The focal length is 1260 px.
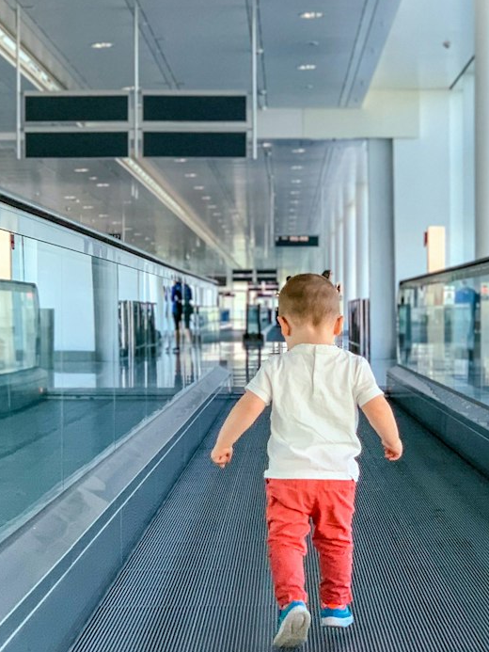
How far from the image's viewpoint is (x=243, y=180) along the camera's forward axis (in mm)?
35297

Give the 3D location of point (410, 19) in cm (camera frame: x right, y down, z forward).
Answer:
(266, -491, 2019)

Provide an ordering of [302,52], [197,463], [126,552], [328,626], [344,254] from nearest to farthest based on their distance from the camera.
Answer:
1. [328,626]
2. [126,552]
3. [197,463]
4. [302,52]
5. [344,254]

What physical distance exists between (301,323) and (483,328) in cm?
542

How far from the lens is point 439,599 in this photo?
182 inches

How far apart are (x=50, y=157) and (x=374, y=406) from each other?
1195 cm

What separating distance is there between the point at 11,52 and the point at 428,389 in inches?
347

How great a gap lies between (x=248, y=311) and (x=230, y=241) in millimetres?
23048

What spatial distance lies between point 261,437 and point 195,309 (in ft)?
11.5

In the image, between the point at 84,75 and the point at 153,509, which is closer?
the point at 153,509

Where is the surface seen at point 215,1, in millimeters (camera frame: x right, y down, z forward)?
(-350, -4028, 15813)

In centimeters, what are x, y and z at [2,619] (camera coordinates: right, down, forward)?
(-62, 75, 322)

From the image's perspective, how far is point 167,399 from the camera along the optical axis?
9.31 meters

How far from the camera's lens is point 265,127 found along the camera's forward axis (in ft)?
81.8

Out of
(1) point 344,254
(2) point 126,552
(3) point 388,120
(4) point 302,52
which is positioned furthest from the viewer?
(1) point 344,254

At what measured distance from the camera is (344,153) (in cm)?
2997

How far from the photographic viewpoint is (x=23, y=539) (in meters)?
4.04

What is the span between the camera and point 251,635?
4150 mm

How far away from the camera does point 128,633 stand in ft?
13.8

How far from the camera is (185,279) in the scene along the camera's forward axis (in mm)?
12210

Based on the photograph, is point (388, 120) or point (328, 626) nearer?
point (328, 626)

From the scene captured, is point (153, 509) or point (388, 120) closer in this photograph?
point (153, 509)

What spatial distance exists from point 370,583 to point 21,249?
1895 millimetres
